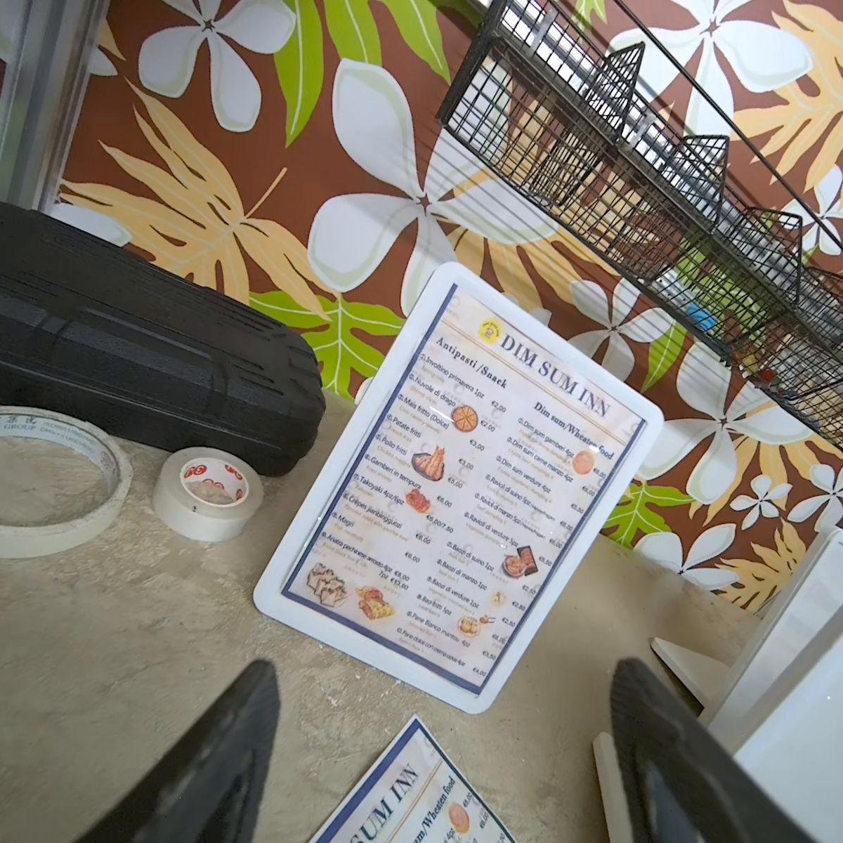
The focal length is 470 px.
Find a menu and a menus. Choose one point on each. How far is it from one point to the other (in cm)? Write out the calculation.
Menu: pixel (481, 469), depth ≈ 28.2 cm
Menus: pixel (411, 803), depth ≈ 24.4 cm
Difference across the image ≈ 16.2 cm
Depth difference = 28.2 - 24.4 = 3.8 cm
Straight-line distance = sqrt(difference across the image^2 + depth difference^2) = sqrt(16.2^2 + 3.8^2) = 16.6 cm
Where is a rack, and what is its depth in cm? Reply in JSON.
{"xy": [547, 109], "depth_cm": 46.9}
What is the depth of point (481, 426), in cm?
27.7
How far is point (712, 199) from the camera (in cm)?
50.1
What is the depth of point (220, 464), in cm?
32.6
